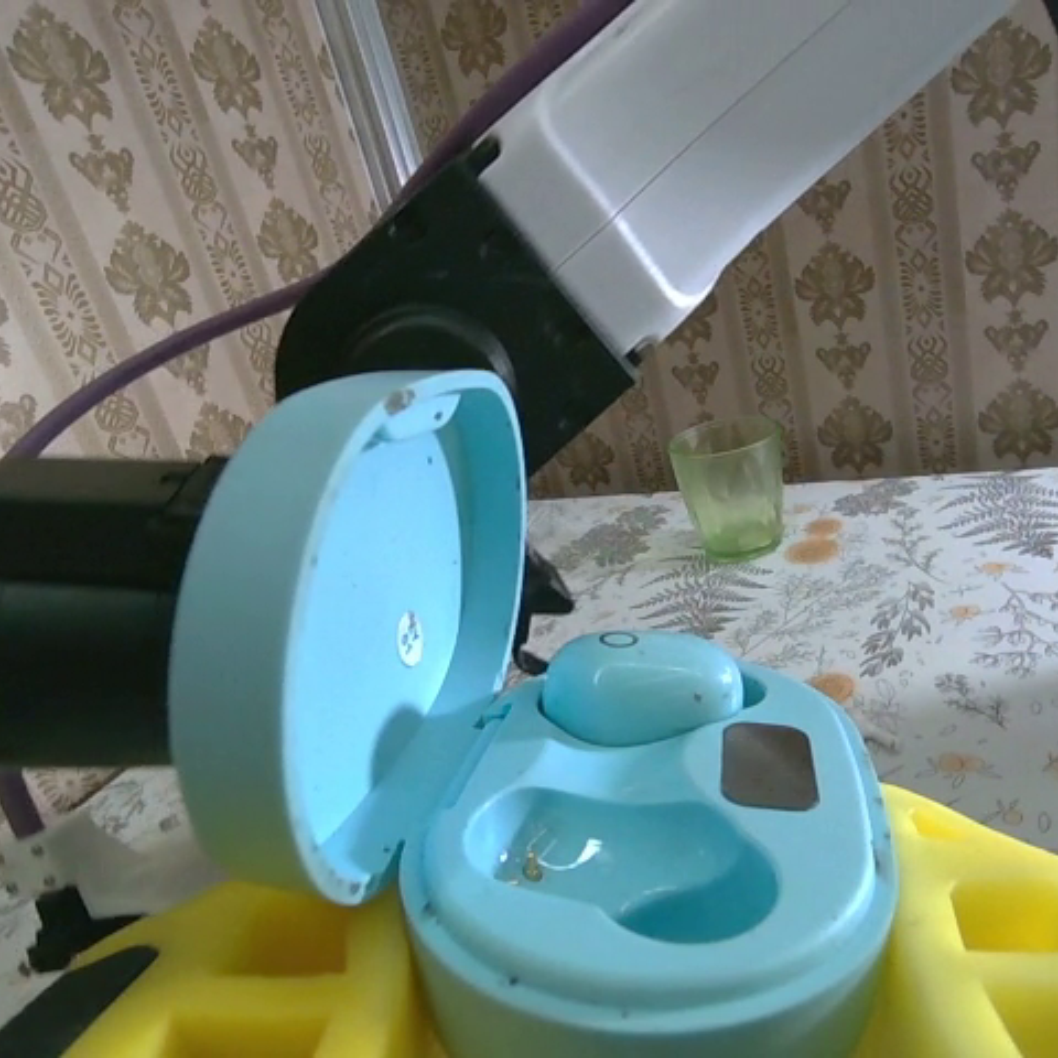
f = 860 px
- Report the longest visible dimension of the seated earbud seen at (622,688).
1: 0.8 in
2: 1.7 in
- 1
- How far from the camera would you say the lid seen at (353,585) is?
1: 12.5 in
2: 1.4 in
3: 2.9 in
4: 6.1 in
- 3
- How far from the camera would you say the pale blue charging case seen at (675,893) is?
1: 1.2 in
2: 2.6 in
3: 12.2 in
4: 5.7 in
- 2
